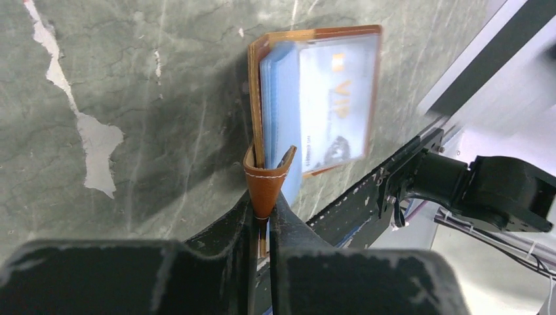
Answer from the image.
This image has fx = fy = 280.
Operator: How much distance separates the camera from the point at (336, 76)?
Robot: Approximately 0.193 m.
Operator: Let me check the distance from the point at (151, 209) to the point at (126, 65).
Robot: Looks like 0.070 m.
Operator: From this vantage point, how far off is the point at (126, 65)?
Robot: Somewhere near 0.115 m.
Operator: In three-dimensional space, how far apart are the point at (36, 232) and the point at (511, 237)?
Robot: About 0.791 m apart.
